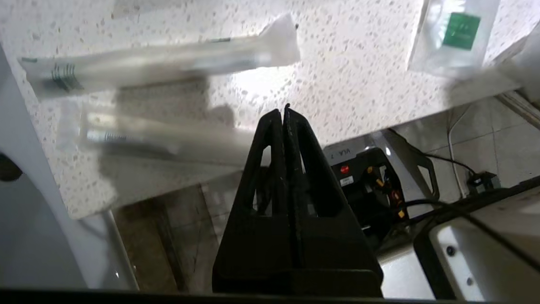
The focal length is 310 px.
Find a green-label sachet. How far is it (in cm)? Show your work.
Location: (459, 22)
Edges: (426, 10), (492, 29)
Size in the image = sqrt((492 - 426)^2 + (29 - 10)^2) = 69 px
True size: about 6.3 cm
Depth = focal length * true size / size in the image = 310 * 6.3 / 69 = 28.3 cm
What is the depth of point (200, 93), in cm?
26.9
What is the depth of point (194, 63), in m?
0.250
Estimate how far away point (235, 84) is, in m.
0.271
